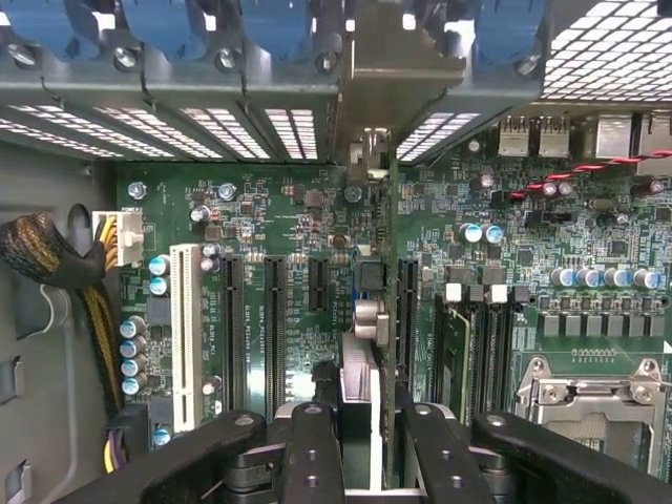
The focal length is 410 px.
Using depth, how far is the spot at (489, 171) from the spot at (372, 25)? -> Roughly 0.133 m.
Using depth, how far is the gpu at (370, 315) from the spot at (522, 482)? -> Roughly 0.058 m.
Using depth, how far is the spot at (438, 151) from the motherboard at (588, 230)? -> Roughly 0.095 m.
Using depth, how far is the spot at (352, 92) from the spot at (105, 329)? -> Roughly 0.158 m.
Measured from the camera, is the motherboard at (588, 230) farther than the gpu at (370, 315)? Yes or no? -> Yes.
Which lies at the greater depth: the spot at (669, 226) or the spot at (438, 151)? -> The spot at (669, 226).
